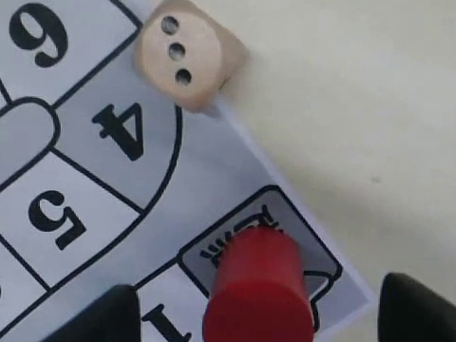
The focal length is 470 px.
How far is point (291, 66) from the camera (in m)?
0.177
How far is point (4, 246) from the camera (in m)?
0.198
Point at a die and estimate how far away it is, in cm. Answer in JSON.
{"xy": [187, 54], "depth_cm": 14.9}
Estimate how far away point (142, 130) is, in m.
0.185
